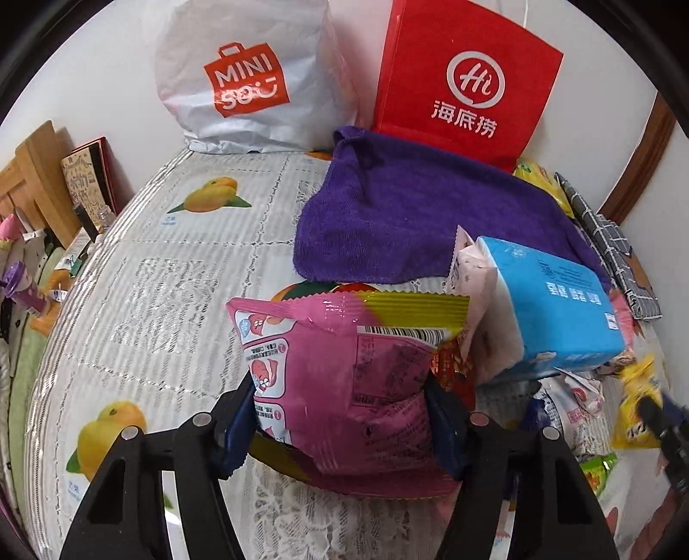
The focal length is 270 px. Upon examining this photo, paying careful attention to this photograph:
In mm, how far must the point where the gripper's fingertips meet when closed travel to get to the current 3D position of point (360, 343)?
51

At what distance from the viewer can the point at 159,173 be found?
25.8 cm

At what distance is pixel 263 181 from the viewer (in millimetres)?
253

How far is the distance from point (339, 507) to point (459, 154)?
1.295ft

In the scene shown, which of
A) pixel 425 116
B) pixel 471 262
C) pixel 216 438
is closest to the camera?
pixel 216 438

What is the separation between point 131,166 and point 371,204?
0.579 m

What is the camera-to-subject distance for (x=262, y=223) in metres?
0.212

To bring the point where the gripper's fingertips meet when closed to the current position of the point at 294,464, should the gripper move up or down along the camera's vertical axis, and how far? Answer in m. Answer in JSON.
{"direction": "down", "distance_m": 0.031}

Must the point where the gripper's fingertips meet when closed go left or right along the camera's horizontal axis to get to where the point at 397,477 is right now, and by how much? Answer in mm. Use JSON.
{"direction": "right", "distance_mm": 23}

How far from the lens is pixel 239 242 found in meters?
0.197

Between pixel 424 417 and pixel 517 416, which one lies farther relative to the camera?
pixel 517 416

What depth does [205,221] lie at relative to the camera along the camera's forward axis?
20.8 cm

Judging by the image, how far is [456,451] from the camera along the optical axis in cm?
6.4

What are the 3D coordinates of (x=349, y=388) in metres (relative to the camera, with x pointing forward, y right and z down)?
(0.079, 0.003, 0.027)

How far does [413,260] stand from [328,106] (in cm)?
22.6

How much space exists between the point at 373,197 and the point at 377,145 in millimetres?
106

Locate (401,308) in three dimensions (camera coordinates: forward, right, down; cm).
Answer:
(10.5, 2.5, 0.4)

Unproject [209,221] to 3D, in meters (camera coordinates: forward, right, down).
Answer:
(0.209, -0.116, -0.070)

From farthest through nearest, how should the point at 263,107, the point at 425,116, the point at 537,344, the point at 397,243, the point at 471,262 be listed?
the point at 425,116 > the point at 263,107 > the point at 397,243 > the point at 471,262 > the point at 537,344

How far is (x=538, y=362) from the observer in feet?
0.364

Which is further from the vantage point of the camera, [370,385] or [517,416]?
[517,416]

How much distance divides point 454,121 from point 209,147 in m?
0.330

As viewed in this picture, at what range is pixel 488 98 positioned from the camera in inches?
9.06

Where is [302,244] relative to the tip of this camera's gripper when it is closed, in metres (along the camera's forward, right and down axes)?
(0.044, -0.025, -0.072)

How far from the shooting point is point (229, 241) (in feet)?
0.644

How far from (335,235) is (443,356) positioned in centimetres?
10.0

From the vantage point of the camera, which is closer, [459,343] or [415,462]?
[415,462]
